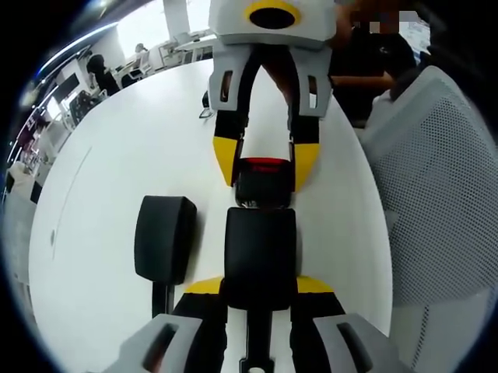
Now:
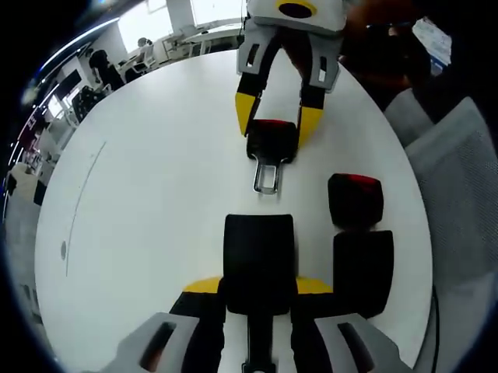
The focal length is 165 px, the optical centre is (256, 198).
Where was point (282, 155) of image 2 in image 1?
moved
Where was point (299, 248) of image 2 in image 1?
[205, 222]
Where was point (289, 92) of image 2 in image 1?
hidden
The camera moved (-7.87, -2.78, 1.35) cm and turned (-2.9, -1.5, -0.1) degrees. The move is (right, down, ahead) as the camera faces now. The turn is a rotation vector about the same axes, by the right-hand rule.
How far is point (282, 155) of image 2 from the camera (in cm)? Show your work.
Match in image 1: it moved, so can't triangulate
Estimated depth ≈ 15.5 cm
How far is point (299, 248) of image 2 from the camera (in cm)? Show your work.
Match in image 1: (205, 222)
Lens distortion: small
Corrected for the turn = (205, 222) rotated by (2.9, 1.5, 0.1) degrees = (210, 213)
Shift in x = 210 − 299 = -89 px
Pixels from centre = 210 − 256 = -46 px
Depth = (focal length × move right − pixels from centre × move ahead) ÷ shift = (165 × (-7.87) − (-46) × 1.35) ÷ (-89) = (-1298.55 − (-62.1)) ÷ (-89) = -1236.45 ÷ (-89) = 13.9 cm
